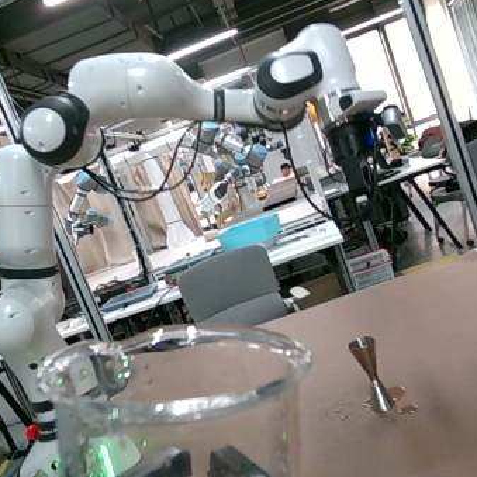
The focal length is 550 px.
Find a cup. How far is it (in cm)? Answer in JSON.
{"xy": [176, 417], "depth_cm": 9.1}
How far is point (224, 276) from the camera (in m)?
2.569
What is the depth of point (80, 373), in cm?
11.6
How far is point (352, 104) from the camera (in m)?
0.834
